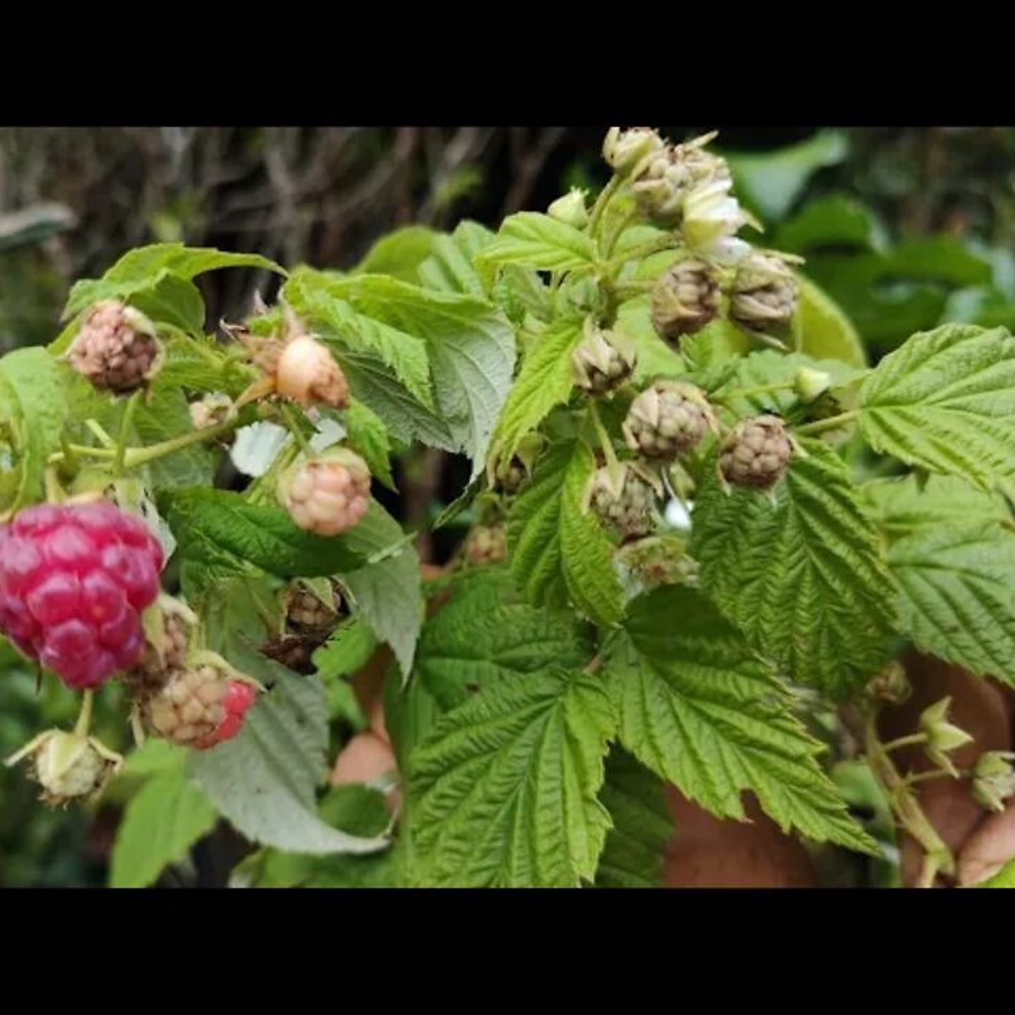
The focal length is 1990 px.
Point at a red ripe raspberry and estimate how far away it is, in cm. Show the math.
Location: (72, 588)
Endpoints: (9, 522), (137, 660)
Size in pixels = sqrt((137 - 9)^2 + (660 - 522)^2) = 188 px
Actual size: about 2.0 cm
Depth = focal length * actual size / size in pixels = 1990 * 2.0 / 188 = 21.2 cm
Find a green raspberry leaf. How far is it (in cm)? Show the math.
Location: (719, 718)
Endpoints: (629, 620), (867, 852)
Size in pixels = sqrt((867 - 629)^2 + (852 - 620)^2) = 332 px
Actual size: about 4.2 cm
Depth = focal length * actual size / size in pixels = 1990 * 4.2 / 332 = 25.2 cm
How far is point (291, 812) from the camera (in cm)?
27.6
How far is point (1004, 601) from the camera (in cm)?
26.8
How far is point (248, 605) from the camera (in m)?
0.25
